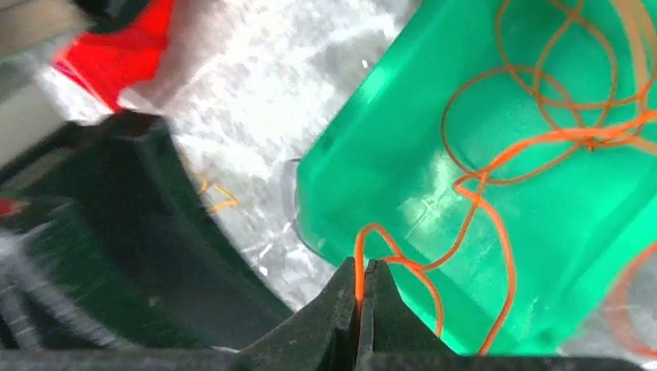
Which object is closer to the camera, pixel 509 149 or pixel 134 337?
pixel 134 337

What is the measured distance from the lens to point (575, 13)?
8.89 inches

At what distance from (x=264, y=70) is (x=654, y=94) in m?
0.233

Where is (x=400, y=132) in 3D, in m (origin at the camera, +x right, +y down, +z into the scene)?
(0.037, -0.027, 0.249)

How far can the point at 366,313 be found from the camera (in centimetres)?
9.8

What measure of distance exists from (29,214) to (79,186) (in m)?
0.025

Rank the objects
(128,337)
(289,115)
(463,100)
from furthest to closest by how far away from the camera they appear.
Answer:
(289,115) → (463,100) → (128,337)

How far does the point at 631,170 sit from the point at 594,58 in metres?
0.056

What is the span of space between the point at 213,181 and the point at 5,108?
8.82 inches

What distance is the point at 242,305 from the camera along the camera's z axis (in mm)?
197

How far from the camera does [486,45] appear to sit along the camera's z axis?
0.245m

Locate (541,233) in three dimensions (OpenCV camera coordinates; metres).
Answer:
(0.110, 0.024, 0.245)

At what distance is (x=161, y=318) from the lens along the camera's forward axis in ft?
0.540

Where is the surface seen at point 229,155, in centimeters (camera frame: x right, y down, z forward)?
(-6.9, -2.1, 36.8)

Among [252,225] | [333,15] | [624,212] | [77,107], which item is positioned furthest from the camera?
[77,107]

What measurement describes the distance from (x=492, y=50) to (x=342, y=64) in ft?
0.318

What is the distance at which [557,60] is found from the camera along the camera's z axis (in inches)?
9.23

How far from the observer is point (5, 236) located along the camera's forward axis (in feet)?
0.434

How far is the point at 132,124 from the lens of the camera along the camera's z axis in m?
0.181

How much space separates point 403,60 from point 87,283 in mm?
145

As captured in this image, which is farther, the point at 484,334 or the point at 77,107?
the point at 77,107

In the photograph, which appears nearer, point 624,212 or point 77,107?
point 624,212

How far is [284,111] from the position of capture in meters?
0.337
